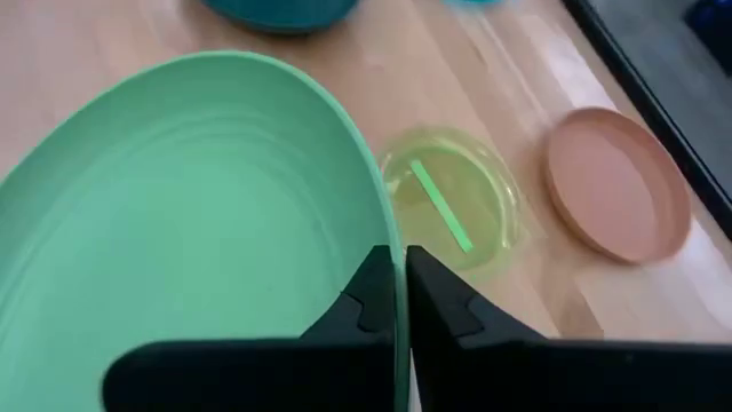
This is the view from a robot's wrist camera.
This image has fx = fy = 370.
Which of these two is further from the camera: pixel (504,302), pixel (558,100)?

Looks like pixel (558,100).

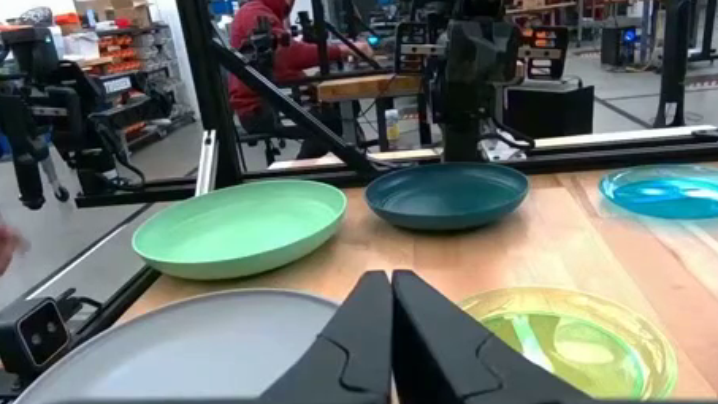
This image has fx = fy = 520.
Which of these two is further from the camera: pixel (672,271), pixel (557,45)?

Looks like pixel (557,45).

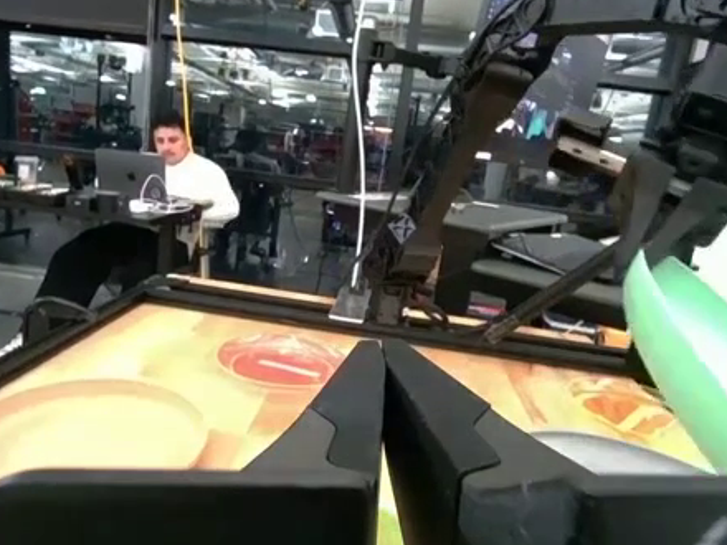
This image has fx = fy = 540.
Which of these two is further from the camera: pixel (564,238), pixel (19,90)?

Looks like pixel (19,90).

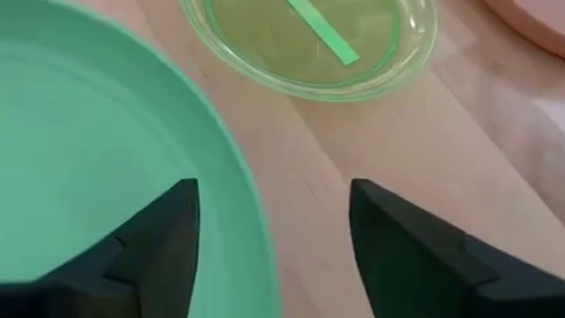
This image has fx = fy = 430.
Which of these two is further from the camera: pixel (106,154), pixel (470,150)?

Looks like pixel (470,150).

